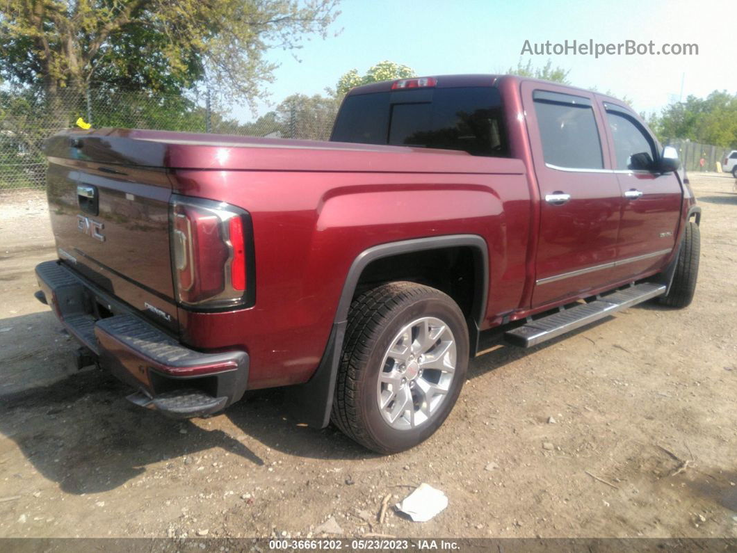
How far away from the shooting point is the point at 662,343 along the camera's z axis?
451 cm

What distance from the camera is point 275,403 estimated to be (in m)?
3.30

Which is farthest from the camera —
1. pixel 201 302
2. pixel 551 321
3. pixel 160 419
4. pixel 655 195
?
pixel 655 195

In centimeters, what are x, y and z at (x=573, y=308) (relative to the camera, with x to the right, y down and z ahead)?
(148, 23, 393)

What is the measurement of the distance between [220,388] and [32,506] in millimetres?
1043

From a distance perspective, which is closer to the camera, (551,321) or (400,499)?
(400,499)

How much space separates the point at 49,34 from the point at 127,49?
200 centimetres

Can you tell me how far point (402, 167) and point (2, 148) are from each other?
1146 centimetres

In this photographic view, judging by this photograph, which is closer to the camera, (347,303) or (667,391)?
(347,303)

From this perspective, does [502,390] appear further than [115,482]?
Yes

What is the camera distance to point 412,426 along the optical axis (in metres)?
2.79

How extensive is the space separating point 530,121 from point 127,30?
13698 mm

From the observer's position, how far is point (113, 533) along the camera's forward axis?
219 cm

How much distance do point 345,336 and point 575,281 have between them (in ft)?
6.41

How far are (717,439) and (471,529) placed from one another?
1.70m

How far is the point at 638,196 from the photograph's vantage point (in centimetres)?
412

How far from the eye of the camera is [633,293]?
4.46 metres

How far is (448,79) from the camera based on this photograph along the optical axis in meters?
3.67

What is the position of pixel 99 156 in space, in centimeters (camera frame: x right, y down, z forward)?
(-122, -54, 247)

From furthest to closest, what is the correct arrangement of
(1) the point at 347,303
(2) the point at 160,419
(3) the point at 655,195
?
1. (3) the point at 655,195
2. (2) the point at 160,419
3. (1) the point at 347,303

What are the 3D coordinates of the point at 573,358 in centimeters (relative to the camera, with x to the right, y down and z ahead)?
(155, 62, 414)

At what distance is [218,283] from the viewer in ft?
6.62

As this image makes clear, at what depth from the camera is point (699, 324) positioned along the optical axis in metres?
4.98
